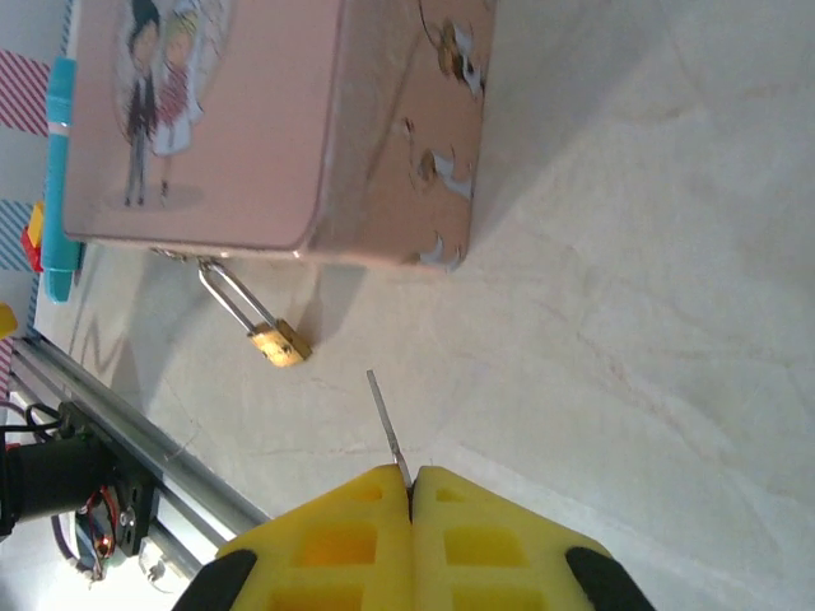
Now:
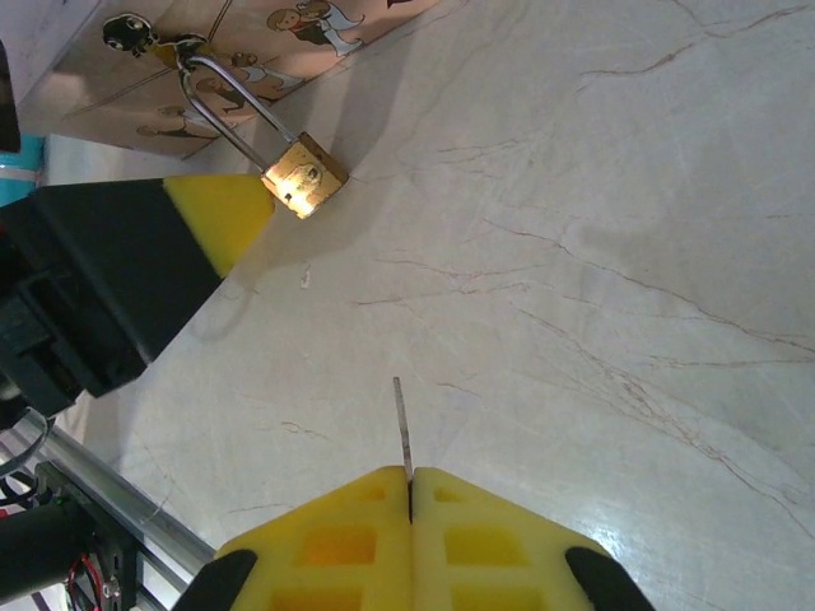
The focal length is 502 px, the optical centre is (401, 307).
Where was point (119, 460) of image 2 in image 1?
[146, 403]
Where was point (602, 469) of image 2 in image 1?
[585, 431]
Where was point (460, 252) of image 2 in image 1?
[488, 247]
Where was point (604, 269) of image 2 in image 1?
[604, 272]
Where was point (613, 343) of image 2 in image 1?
[605, 331]
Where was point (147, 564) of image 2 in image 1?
[163, 499]
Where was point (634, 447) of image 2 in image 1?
[612, 415]
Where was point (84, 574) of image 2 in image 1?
[101, 504]
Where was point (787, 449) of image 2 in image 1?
[727, 422]
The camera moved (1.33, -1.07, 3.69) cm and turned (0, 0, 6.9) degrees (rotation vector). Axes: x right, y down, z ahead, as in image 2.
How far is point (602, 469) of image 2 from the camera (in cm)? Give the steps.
Same point in image 1: (585, 431)
Lens distortion: small
Corrected for the turn = (585, 431) rotated by (0, 0, -6.9) degrees = (599, 408)
Shift in y = 408 - 469 = -61 px
Pixels from centre = 408 - 307 = 101 px
Depth = (focal length * move down - pixels from centre * move ahead) / shift = (502 * (-1.07) - 101 * 3.69) / (-61) = (-537.14 - 372.69) / (-61) = -909.83 / (-61) = 14.9 cm
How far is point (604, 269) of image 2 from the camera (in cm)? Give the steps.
Same point in image 1: (604, 272)
Lens distortion: small
Corrected for the turn = (604, 272) rotated by (0, 0, -6.9) degrees = (598, 248)
Shift in y = 248 - 269 = -21 px
Pixels from centre = 248 - 307 = -59 px
Depth = (focal length * move down - pixels from centre * move ahead) / shift = (502 * (-1.07) - (-59) * 3.69) / (-21) = (-537.14 - (-217.71)) / (-21) = -319.43 / (-21) = 15.2 cm
